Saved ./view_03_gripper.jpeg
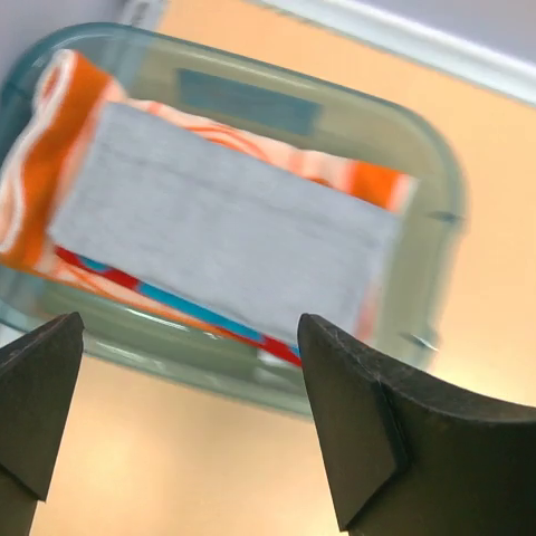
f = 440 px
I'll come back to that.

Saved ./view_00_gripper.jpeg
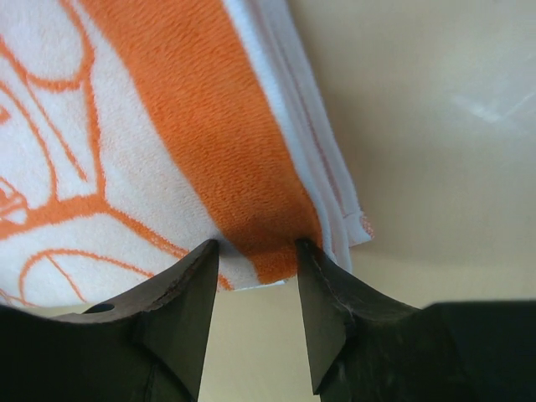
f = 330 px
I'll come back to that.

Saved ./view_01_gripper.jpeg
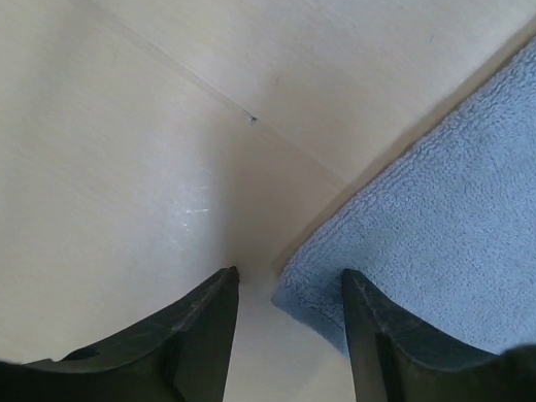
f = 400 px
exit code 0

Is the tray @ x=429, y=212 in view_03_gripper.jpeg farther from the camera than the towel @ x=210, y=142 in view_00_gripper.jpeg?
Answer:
Yes
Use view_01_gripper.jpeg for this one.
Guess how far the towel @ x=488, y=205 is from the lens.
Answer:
Approximately 145 mm
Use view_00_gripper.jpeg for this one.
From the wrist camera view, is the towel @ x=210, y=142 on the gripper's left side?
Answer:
Yes
